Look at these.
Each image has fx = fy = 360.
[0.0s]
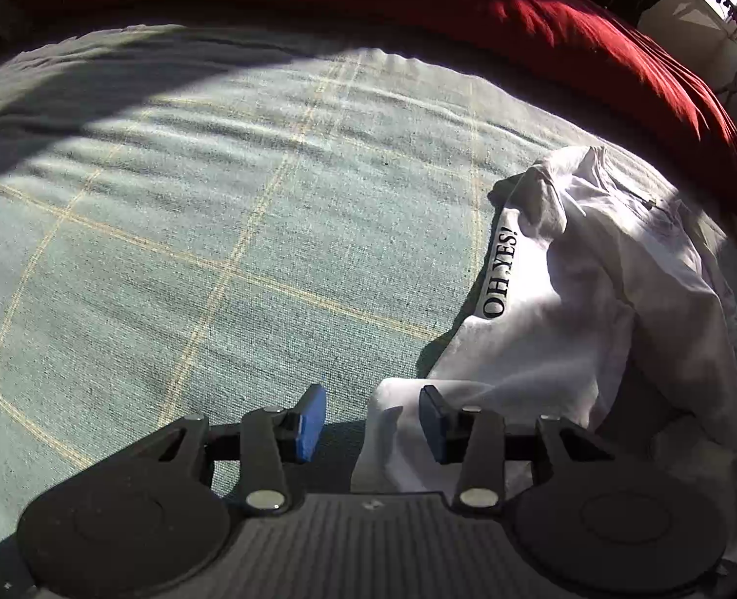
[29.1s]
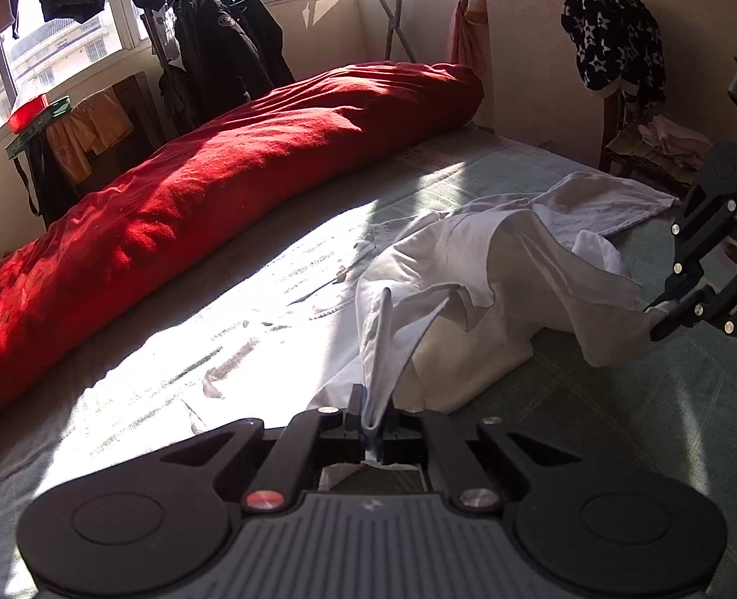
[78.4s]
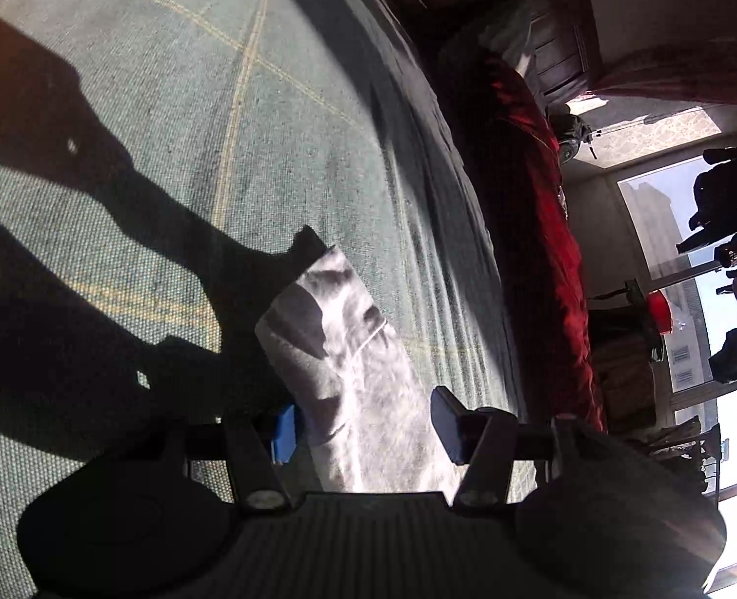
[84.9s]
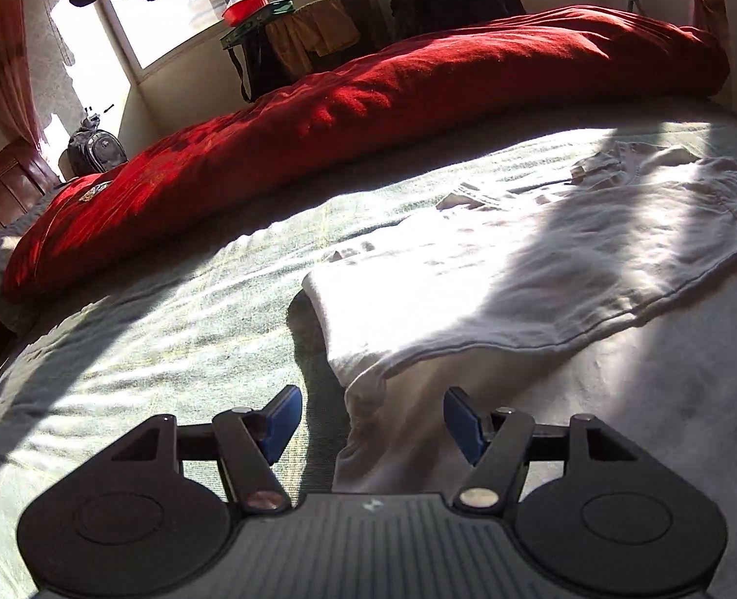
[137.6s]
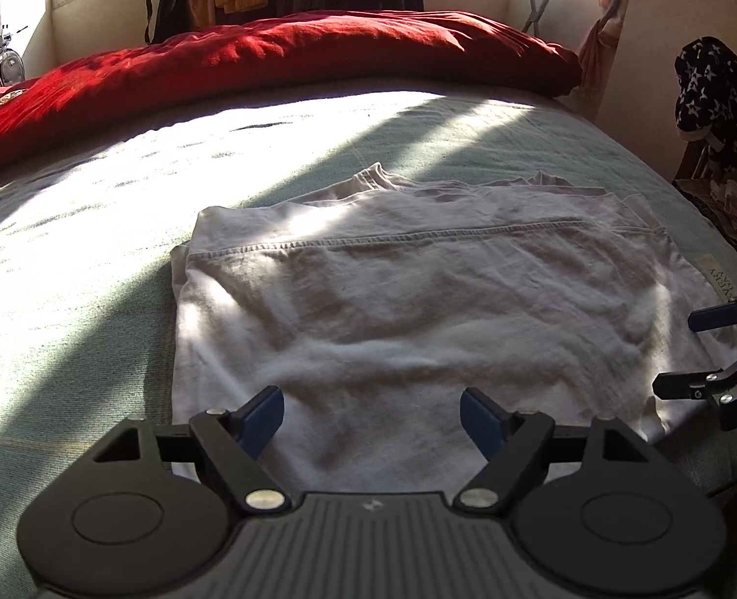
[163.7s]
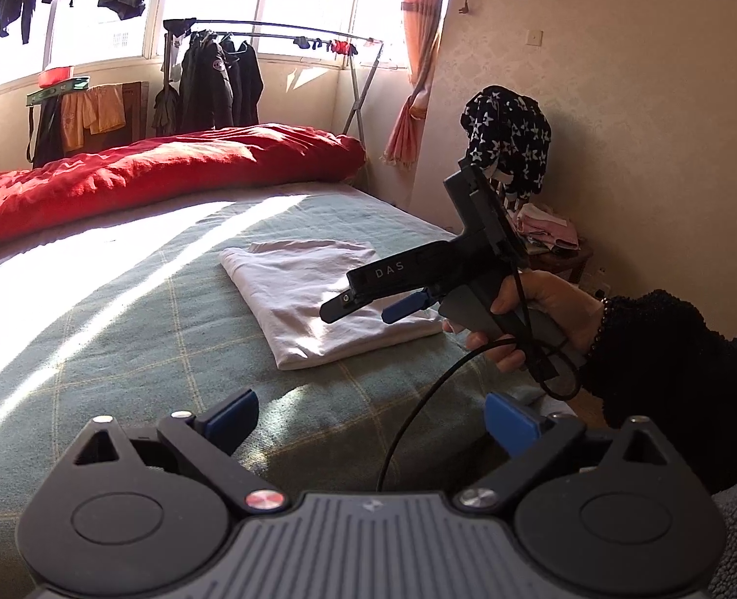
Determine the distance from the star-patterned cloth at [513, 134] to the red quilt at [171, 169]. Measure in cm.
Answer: 114.1 cm
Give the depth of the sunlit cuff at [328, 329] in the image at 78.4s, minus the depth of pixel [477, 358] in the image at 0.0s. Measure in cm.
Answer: -4.8 cm
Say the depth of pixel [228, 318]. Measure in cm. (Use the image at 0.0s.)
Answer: 20.3 cm
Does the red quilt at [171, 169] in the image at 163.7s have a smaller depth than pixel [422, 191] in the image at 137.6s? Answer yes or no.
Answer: no
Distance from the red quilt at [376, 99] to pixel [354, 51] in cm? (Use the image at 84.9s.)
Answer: 117.5 cm
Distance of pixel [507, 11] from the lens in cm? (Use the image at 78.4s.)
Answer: 65.2 cm
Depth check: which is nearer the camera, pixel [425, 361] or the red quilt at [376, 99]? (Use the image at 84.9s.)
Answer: pixel [425, 361]
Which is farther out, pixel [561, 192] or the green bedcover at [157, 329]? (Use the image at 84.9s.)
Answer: the green bedcover at [157, 329]
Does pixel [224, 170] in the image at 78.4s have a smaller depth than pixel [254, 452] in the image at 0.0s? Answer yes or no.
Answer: no
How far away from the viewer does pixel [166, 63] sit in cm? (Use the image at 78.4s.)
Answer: 11.7 cm
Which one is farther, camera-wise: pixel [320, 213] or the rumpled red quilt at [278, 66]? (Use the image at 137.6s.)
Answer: the rumpled red quilt at [278, 66]
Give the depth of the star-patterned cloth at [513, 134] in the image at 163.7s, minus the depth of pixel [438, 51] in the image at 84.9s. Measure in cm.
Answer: 73.2 cm
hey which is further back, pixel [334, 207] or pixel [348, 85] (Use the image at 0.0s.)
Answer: pixel [348, 85]
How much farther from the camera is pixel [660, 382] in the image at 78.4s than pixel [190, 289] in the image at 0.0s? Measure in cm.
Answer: 147.9 cm
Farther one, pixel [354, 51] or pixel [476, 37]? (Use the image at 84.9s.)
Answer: pixel [354, 51]
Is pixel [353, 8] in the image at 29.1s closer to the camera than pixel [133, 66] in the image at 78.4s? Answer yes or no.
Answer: no
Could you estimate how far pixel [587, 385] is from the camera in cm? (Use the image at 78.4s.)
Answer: 56.8 cm
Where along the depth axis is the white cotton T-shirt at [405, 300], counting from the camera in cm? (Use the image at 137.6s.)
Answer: 22.0 cm
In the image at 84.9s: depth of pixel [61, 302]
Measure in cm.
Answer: 62.2 cm
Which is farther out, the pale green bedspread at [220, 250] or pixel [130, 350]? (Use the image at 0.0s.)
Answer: the pale green bedspread at [220, 250]
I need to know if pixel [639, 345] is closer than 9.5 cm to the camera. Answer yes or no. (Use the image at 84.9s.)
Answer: no
